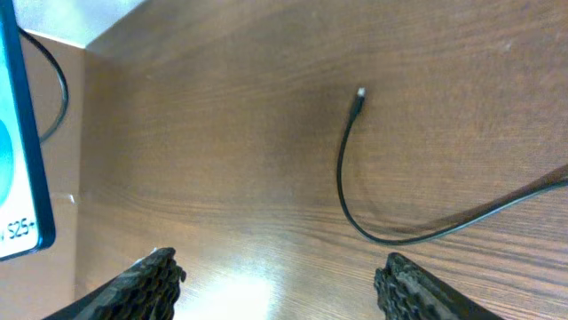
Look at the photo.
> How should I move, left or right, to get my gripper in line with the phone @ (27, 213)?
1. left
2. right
1.
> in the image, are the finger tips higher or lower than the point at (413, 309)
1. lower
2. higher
2.
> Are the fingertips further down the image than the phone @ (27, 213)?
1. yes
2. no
1.
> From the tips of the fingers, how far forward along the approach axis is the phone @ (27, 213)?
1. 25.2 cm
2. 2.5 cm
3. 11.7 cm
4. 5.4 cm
4.
